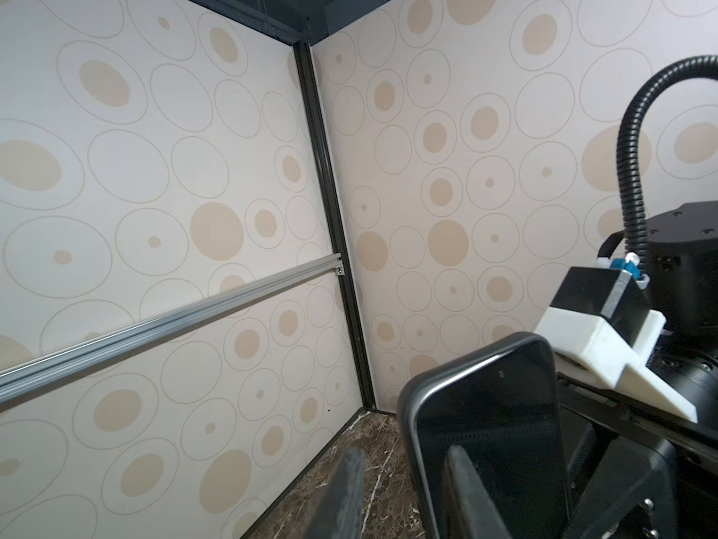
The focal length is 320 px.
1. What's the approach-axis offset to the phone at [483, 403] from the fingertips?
28 mm
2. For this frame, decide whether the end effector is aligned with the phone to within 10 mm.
no
